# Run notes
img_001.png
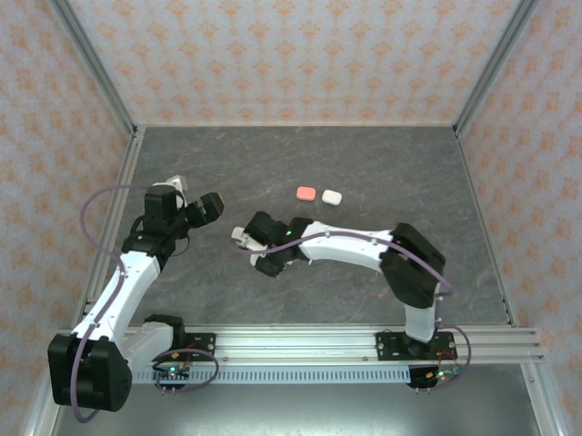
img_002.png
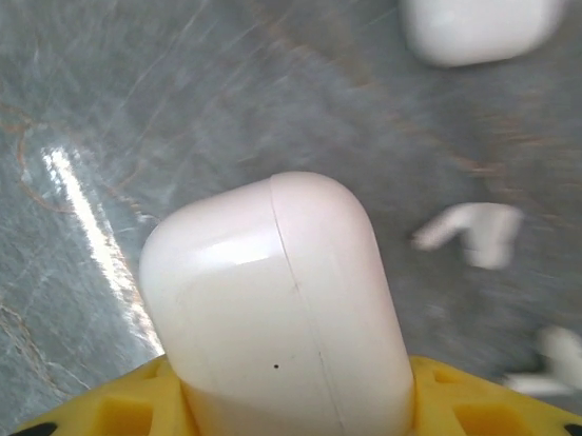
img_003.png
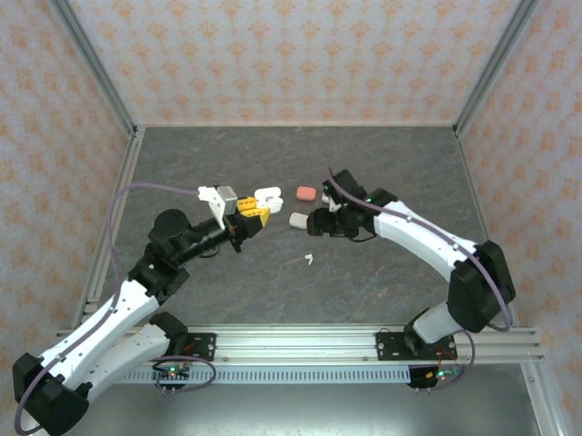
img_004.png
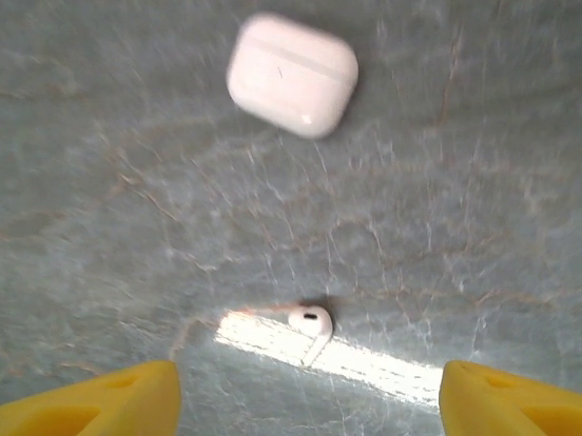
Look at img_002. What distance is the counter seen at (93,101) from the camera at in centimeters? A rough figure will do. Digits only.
14
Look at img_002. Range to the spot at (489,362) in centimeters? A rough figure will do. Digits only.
15
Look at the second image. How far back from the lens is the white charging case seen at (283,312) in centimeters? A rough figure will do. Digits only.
7
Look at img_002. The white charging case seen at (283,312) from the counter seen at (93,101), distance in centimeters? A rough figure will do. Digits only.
11
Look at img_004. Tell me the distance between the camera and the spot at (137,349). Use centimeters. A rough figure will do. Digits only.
26
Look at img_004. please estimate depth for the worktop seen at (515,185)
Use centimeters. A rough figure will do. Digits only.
17
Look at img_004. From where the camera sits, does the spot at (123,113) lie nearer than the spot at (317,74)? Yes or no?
no
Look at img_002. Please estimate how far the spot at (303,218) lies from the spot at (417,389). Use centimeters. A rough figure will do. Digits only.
4
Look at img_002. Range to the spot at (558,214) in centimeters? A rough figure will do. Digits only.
14
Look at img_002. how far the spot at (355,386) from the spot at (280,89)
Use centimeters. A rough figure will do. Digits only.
10
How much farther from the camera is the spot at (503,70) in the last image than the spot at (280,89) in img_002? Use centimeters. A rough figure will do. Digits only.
3
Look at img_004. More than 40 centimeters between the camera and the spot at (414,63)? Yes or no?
no
